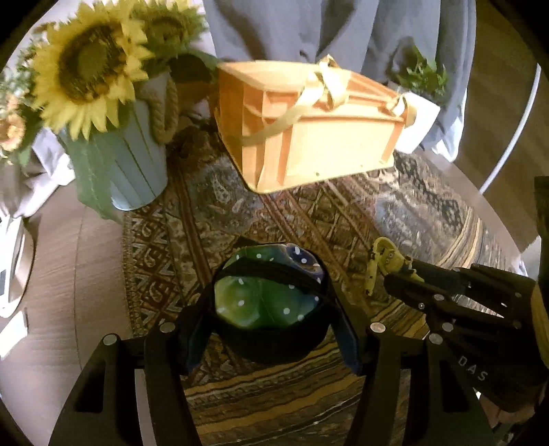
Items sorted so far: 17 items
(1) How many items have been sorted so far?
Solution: So far, 17 items have been sorted.
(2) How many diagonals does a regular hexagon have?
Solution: A regular hexagon has nine diagonals.
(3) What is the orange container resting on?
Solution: The patterned cloth.
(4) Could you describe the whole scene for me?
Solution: A brown and dark patterned batik-style cloth is spread over a wooden-looking surface, with an orange container with a ribbon-like bow standing on it. Sunflowers in a grey-blue container are at the upper left, and grey curtains and a small green plant are in the background. Black gripper parts reach in from the bottom and right, around a shiny, dark rounded object with green and blue tones.
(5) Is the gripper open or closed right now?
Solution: It looks open.
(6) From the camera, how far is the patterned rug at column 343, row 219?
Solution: 10.4 in
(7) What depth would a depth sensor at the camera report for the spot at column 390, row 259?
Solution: 5.8 in
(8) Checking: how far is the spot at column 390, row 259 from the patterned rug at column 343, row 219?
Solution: 4.9 in
